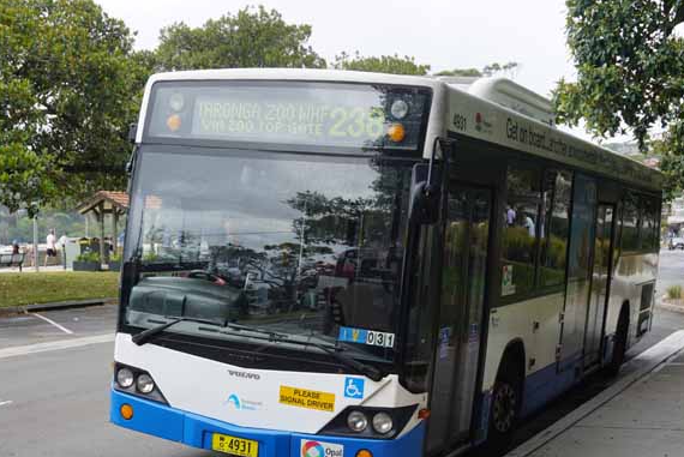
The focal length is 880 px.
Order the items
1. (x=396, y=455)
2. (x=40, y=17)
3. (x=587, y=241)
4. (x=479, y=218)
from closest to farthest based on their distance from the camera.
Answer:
(x=396, y=455), (x=479, y=218), (x=587, y=241), (x=40, y=17)

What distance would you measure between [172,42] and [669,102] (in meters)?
42.3

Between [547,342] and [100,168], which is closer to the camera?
[547,342]

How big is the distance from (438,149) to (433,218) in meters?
0.56

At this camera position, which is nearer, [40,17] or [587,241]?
[587,241]

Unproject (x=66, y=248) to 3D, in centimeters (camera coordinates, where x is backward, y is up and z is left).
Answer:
(-4335, -101, 1371)

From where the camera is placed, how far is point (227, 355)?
6.04 metres

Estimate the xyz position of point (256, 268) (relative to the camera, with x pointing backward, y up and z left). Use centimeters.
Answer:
(-604, -27, 59)

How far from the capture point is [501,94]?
8.95 m

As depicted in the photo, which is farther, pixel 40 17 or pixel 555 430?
pixel 40 17

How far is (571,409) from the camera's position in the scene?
1095cm

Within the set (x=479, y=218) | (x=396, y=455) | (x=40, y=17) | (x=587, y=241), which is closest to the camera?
(x=396, y=455)

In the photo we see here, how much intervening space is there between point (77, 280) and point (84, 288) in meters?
3.35

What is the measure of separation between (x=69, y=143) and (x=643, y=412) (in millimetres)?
20272

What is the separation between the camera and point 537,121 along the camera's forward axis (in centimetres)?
841

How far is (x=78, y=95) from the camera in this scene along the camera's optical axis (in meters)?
24.5

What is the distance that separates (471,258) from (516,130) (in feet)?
4.86

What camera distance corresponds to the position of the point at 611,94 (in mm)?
15377

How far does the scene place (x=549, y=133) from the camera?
28.5ft

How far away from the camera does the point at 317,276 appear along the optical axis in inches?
232

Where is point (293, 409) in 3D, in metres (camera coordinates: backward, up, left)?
(-5.87, -1.21, 0.33)

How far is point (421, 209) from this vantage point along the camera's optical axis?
569 cm

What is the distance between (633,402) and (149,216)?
652 centimetres
